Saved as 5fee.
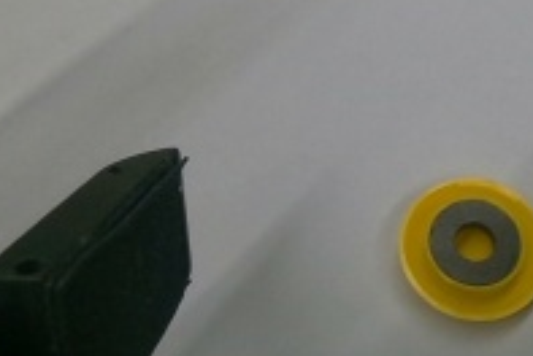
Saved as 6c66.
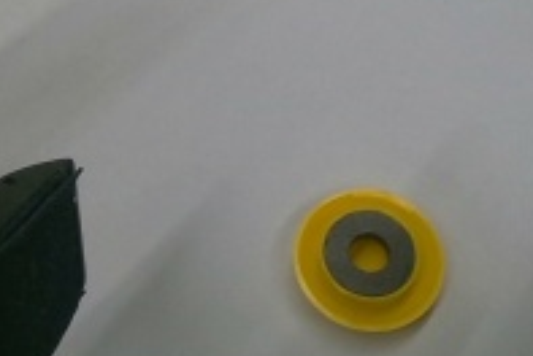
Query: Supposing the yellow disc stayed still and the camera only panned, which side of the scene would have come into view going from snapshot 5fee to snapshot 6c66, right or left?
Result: right
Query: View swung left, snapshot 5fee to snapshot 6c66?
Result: no
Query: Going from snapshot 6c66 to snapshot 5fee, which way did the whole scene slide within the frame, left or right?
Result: right
